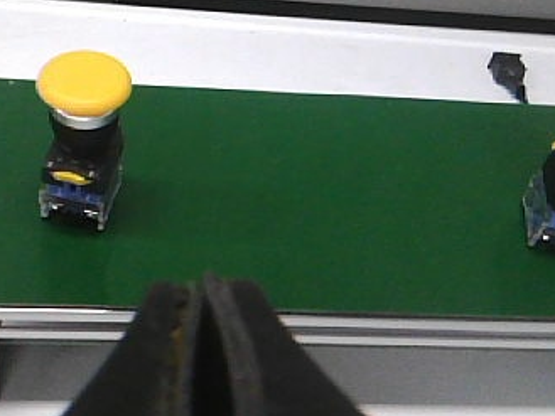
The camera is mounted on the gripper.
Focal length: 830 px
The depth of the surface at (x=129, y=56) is 0.57 m.
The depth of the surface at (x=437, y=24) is 0.66 m.
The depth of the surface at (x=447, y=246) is 0.40 m.
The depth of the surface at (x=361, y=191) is 0.41 m.
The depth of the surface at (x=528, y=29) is 0.68 m.
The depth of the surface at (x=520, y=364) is 0.45 m.
